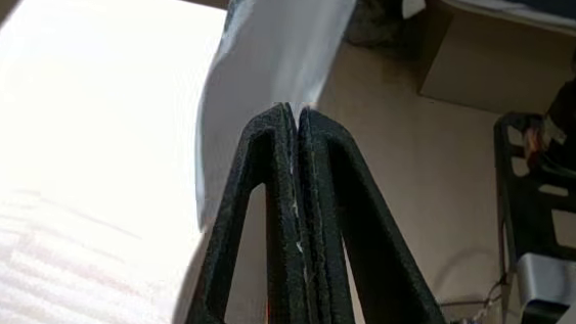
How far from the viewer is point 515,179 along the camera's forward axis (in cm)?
72.2

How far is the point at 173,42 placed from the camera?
461 millimetres

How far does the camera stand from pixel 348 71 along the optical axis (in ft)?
5.569

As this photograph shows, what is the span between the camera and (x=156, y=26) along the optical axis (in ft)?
1.542

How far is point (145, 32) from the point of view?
464 millimetres

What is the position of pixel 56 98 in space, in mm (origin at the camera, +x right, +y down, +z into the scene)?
(-145, -39, 399)

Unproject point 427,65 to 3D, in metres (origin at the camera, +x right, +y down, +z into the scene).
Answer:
(0.330, -0.236, 1.650)

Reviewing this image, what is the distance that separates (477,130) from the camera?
1665mm

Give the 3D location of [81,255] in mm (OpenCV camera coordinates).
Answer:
(-105, 47, 324)

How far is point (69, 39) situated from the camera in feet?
1.447

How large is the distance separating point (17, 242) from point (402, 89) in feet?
4.815

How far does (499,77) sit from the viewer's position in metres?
1.616

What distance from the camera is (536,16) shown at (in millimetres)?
1401
